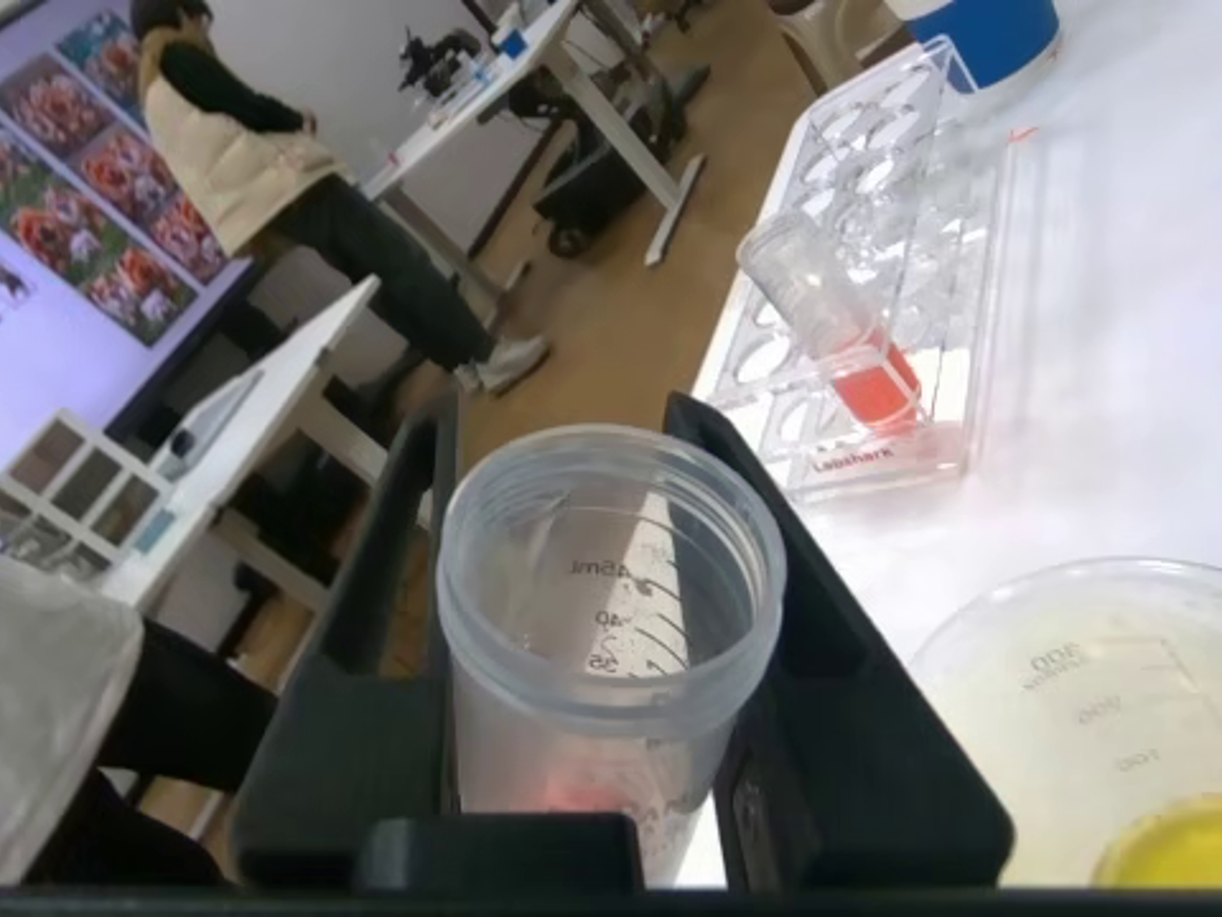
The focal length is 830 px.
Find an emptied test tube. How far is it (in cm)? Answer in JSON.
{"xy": [790, 258], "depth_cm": 30.5}
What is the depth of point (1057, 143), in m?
0.418
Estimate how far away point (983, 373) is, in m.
0.356
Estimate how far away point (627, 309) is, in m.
2.505
